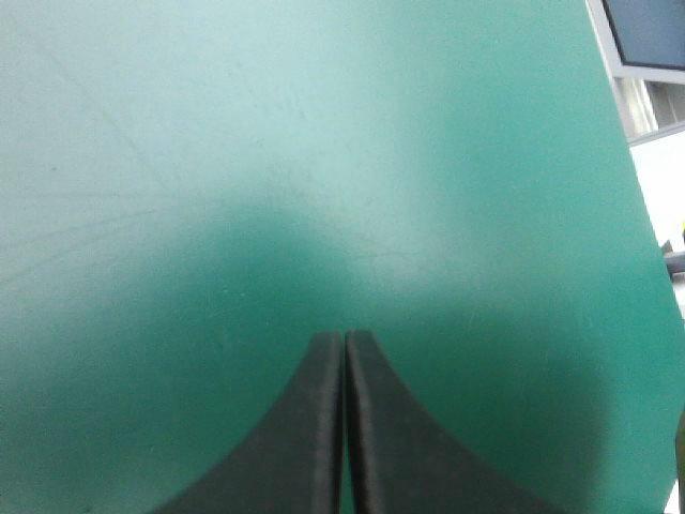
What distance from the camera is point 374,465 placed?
2.72 inches

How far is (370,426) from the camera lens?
0.079 metres

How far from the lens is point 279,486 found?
64 mm

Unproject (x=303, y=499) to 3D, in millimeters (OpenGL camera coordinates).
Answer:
(-4, -31, -60)

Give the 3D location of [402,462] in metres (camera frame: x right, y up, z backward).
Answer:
(0.008, -0.030, -0.069)

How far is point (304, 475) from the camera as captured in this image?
2.61 inches

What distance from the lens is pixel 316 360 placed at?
101 millimetres

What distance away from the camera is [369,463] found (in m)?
0.070

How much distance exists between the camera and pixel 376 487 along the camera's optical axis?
6.4 cm

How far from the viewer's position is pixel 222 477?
6.7 cm

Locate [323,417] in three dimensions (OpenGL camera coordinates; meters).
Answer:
(-0.002, -0.029, -0.082)

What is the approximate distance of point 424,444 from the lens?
0.074 meters
